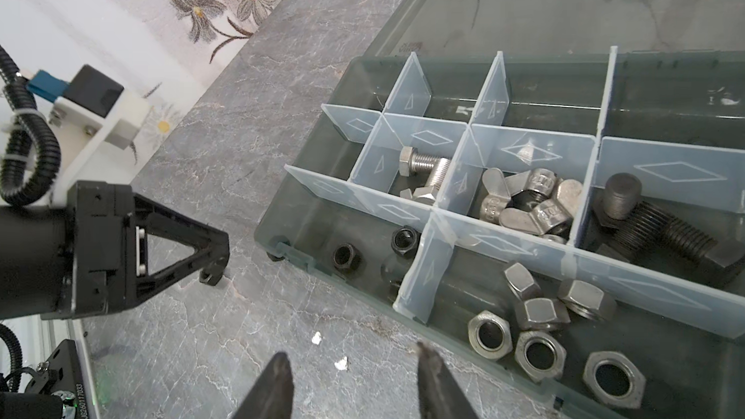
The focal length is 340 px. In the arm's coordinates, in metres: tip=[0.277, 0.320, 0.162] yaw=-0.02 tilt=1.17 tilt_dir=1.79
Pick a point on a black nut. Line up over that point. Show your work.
Black nut: pixel (405, 242)
Going straight down, the gripper lands at: (471, 412)
Gap right in the picture ≈ -0.027 m
Gap up in the picture ≈ 0.106 m
Picture right, in the arm's axes = (cos(yaw), sin(yaw)) = (cos(-0.02), sin(-0.02)) = (1.000, -0.020)
Picture up, in the arm's axes = (-sin(yaw), cos(yaw)) = (0.020, 1.000)
Move = gap right * picture right + gap up * picture up = -0.027 * (1.000, -0.020) + 0.106 * (0.020, 1.000) = (-0.025, 0.107) m
Target = tip + move = (0.277, 0.320) + (-0.025, 0.107) = (0.252, 0.427) m
Distance to move = sqrt((-0.025)^2 + 0.107^2) = 0.110 m
Already lined up (within 0.02 m)? 0.110 >= 0.02, so no
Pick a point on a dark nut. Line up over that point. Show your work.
Dark nut: pixel (585, 298)
Going straight down, the gripper lands at: (471, 412)
Gap right in the picture ≈ 0.074 m
Gap up in the picture ≈ 0.042 m
Picture right, in the arm's axes = (cos(yaw), sin(yaw)) = (cos(-0.02), sin(-0.02)) = (1.000, -0.020)
Picture up, in the arm's axes = (-sin(yaw), cos(yaw)) = (0.020, 1.000)
Move = gap right * picture right + gap up * picture up = 0.074 * (1.000, -0.020) + 0.042 * (0.020, 1.000) = (0.075, 0.041) m
Target = tip + move = (0.277, 0.320) + (0.075, 0.041) = (0.352, 0.361) m
Distance to move = sqrt(0.075^2 + 0.041^2) = 0.085 m
Already lined up (within 0.02 m)? 0.085 >= 0.02, so no
